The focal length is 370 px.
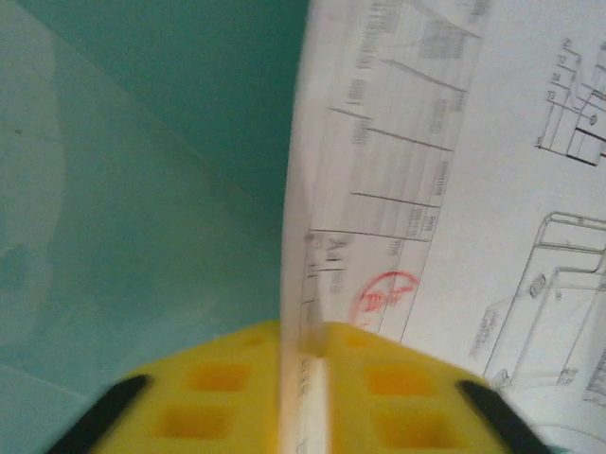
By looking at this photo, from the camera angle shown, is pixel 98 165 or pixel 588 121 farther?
pixel 588 121

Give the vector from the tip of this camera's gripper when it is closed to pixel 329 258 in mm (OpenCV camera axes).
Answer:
(7, -20, 12)

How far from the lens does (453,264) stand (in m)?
0.129

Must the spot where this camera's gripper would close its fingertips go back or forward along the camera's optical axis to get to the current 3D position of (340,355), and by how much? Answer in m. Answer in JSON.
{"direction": "back", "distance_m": 0.023}

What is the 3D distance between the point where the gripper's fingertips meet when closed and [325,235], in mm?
29

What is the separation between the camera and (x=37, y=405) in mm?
107

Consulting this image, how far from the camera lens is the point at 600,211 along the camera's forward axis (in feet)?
0.452

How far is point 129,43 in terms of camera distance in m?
0.093

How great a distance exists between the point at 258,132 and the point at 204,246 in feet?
0.123

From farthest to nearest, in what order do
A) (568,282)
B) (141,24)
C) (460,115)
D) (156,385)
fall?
(568,282), (460,115), (141,24), (156,385)

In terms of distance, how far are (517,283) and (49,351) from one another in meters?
0.158

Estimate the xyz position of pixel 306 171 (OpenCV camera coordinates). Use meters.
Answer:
(0.001, -0.015, 0.104)

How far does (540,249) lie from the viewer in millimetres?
137

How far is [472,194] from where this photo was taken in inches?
4.88

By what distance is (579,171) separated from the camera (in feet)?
0.435

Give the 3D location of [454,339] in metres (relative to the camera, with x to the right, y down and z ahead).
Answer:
(0.056, 0.042, 0.137)

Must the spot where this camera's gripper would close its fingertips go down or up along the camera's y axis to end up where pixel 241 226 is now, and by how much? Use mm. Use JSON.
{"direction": "up", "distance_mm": 29}

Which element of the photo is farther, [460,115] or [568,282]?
[568,282]

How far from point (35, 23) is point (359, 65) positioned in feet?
0.263

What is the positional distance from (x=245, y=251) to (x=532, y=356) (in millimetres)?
126

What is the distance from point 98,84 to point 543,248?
0.508 feet

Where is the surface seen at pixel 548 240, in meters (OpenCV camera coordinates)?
(0.092, 0.006, 0.137)

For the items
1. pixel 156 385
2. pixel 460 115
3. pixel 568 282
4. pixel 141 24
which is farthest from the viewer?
pixel 568 282

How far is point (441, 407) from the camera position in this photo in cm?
5.7

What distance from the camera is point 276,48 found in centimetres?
10.5

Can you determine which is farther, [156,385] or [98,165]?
[98,165]
